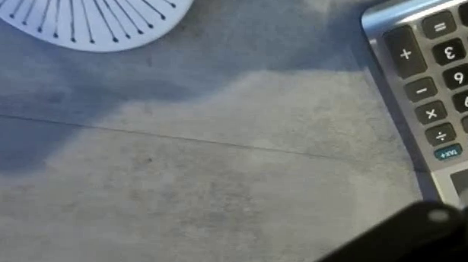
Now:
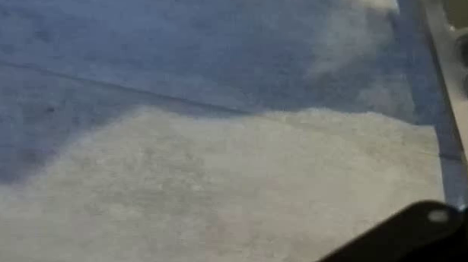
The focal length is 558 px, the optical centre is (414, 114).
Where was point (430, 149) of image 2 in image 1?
[405, 165]
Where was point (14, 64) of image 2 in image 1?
[129, 131]
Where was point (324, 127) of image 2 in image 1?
[330, 155]
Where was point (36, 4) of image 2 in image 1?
[145, 91]
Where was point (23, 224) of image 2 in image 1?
[127, 248]
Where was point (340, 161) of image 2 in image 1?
[344, 179]
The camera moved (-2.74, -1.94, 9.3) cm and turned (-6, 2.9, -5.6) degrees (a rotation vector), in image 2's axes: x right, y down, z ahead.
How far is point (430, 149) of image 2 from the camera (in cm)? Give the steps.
Match in image 1: (405, 165)
Lens distortion: small
With the camera's turn undone = (405, 165) rotated by (6, -2.9, 5.6) degrees = (375, 104)
Shift in x = 375 − 430 = -55 px
Pixels from centre = 375 − 414 = -39 px
Depth = (focal length × move right − pixels from centre × move ahead) ÷ shift = (558 × (-2.74) − (-39) × 9.3) ÷ (-55) = (-1528.92 − (-362.7)) ÷ (-55) = -1166.22 ÷ (-55) = 21.2 cm
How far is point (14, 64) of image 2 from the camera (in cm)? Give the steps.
Match in image 1: (129, 131)
Lens distortion: small
With the camera's turn undone = (129, 131) rotated by (6, -2.9, 5.6) degrees = (93, 42)
Shift in x = 93 − 14 = 79 px
Pixels from centre = 93 − 414 = -321 px
Depth = (focal length × move right − pixels from centre × move ahead) ÷ shift = (558 × (-2.74) − (-321) × 9.3) ÷ 79 = (-1528.92 − (-2985.3)) ÷ 79 = 1456.38 ÷ 79 = 18.4 cm
